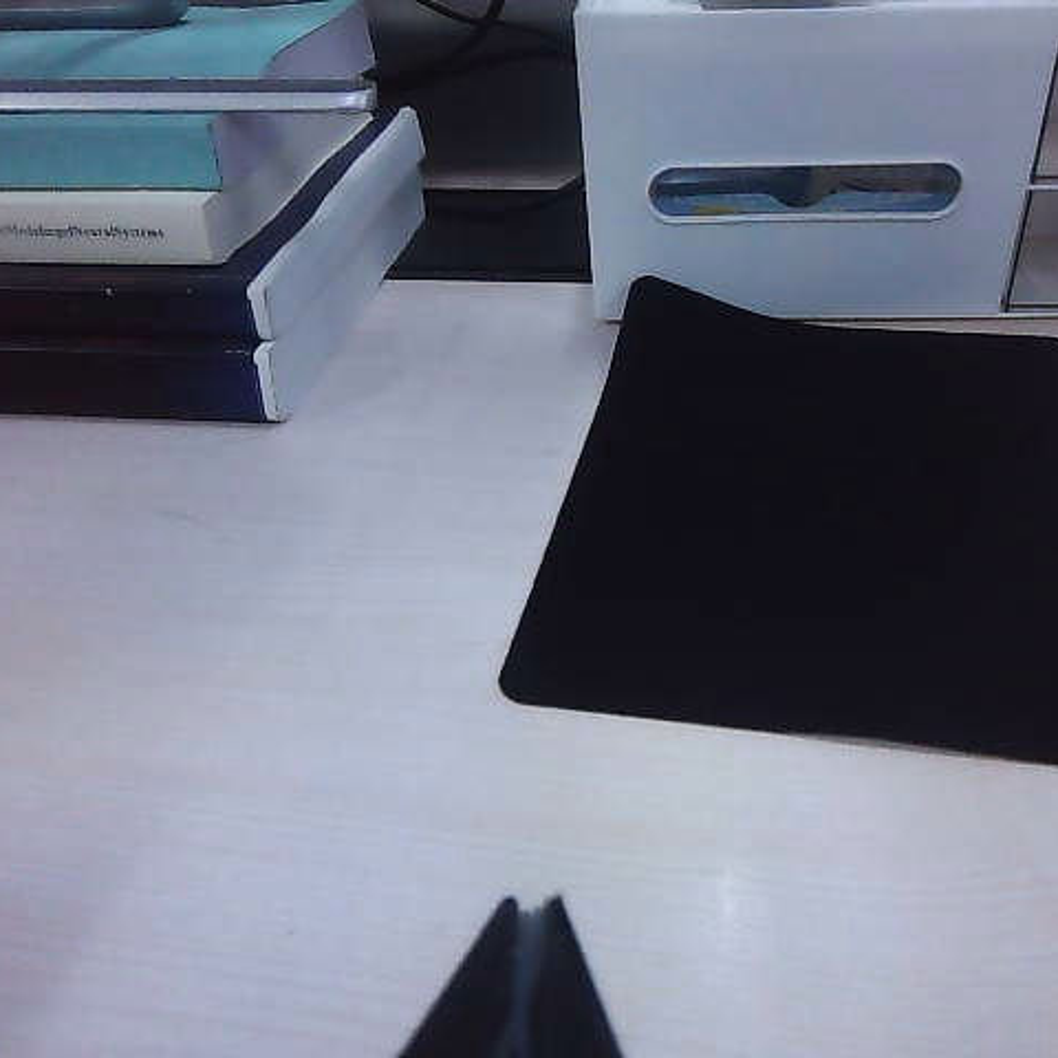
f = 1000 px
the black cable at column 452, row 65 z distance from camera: 55 cm
